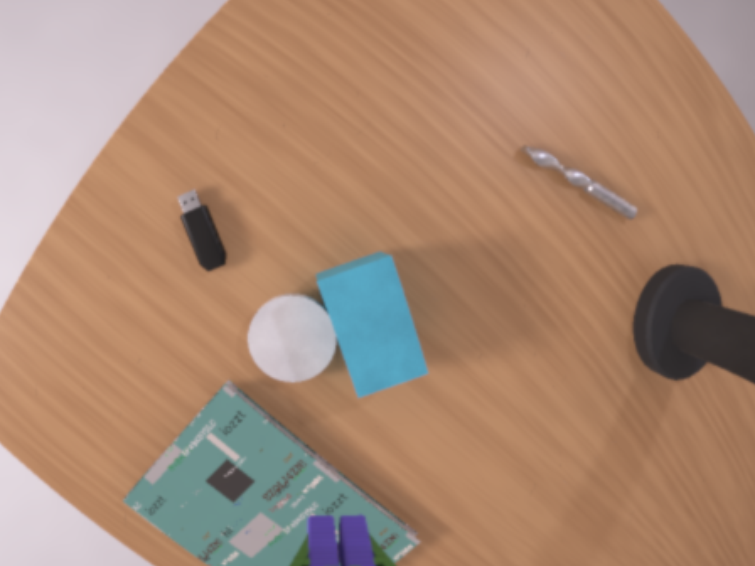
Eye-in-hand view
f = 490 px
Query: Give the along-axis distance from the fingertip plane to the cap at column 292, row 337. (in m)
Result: About 0.173 m.
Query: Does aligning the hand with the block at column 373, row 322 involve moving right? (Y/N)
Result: Y.
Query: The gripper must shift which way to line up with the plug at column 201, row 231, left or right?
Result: Left.
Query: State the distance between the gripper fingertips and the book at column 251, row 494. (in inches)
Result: About 7.9 in.
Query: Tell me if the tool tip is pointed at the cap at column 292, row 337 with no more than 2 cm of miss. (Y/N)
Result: N.
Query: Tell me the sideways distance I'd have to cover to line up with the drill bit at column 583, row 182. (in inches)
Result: Right by 7.1 in.
